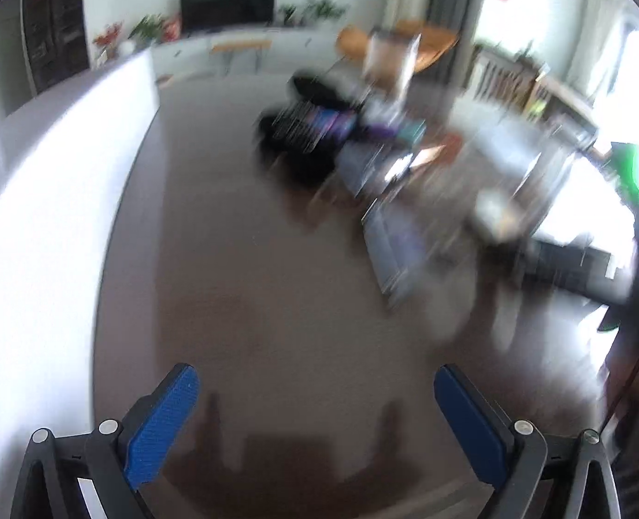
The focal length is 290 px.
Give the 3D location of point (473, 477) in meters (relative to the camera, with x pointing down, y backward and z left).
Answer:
(0.114, -0.103, -0.085)

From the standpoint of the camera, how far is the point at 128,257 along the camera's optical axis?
0.559 ft

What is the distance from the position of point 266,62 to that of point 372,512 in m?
2.958

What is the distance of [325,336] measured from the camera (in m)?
0.151

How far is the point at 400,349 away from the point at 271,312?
7.6cm

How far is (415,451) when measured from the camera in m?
0.113

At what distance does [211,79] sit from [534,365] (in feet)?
2.056

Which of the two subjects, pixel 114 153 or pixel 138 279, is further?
pixel 114 153

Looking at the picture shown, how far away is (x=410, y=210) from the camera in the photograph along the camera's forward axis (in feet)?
0.741

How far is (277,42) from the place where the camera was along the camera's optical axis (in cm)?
207.2

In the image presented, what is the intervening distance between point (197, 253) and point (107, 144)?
128 mm

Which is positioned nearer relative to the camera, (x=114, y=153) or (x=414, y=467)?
(x=414, y=467)

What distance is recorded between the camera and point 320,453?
0.365 feet

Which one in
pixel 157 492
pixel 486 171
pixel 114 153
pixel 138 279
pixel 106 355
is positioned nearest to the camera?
pixel 157 492

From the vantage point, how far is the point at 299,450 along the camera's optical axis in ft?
0.366

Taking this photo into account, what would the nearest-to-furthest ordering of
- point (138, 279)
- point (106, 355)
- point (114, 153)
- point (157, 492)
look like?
point (157, 492) → point (106, 355) → point (138, 279) → point (114, 153)

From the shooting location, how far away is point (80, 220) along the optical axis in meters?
0.128

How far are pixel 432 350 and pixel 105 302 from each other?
208 mm

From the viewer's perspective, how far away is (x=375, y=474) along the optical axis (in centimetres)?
10.6

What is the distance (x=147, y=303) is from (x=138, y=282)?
20 mm

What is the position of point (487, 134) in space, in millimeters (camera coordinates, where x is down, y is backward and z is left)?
(-222, -396, -288)

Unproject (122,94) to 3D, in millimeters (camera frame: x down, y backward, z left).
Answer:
(-164, -189, 186)
